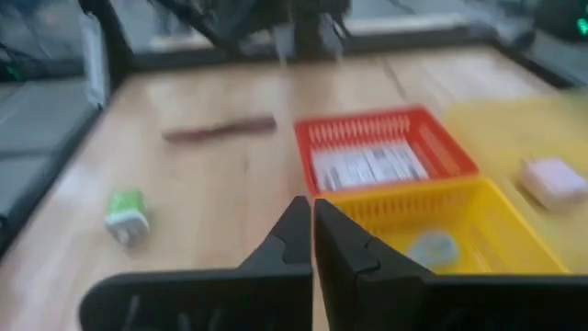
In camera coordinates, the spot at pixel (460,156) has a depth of 285 millimetres.
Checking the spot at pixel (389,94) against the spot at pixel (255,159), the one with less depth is the spot at pixel (255,159).
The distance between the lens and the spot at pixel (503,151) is 363 millimetres.
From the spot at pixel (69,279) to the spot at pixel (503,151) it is 482 millimetres.
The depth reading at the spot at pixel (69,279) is 266 millimetres.
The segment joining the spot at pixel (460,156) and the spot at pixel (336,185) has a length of 122 millimetres.
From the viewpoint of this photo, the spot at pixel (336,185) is 313 millimetres away.
